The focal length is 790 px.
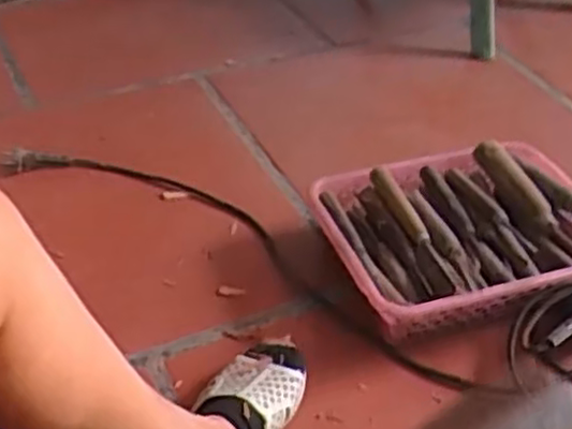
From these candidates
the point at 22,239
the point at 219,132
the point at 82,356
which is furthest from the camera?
the point at 219,132

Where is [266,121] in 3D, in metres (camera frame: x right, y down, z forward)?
(-0.033, -0.157, 1.332)

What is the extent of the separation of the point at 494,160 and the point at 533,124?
36.5 centimetres

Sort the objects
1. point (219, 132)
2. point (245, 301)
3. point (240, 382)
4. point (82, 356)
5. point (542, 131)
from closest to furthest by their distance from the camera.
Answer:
1. point (82, 356)
2. point (240, 382)
3. point (245, 301)
4. point (219, 132)
5. point (542, 131)

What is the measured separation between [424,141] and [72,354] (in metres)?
0.978

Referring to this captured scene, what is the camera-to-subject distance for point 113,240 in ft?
3.156

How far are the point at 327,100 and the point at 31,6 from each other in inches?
23.01

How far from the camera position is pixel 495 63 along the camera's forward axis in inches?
52.98

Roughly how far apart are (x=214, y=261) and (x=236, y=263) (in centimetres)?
2.8

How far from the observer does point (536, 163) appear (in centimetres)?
99.7

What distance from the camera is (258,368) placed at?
2.532ft

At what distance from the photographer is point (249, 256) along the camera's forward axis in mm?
981

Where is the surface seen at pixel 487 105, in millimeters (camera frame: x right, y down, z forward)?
(337, -182, 1323)

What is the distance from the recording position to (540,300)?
0.845 metres

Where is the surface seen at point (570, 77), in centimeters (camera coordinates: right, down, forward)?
(47.4, -22.8, 132.1)

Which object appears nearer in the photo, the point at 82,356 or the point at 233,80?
the point at 82,356

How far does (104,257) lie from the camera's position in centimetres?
94.2

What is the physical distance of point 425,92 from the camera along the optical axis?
134.7 centimetres

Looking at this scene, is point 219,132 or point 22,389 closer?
point 22,389

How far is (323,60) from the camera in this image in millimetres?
1365

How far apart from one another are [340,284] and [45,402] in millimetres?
527

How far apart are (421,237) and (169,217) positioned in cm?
32.6

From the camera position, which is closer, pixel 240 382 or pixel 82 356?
pixel 82 356
